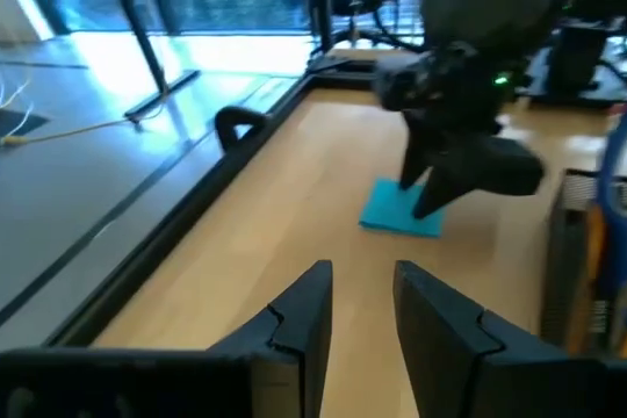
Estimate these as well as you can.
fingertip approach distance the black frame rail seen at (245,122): 408mm
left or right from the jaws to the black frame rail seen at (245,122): Left
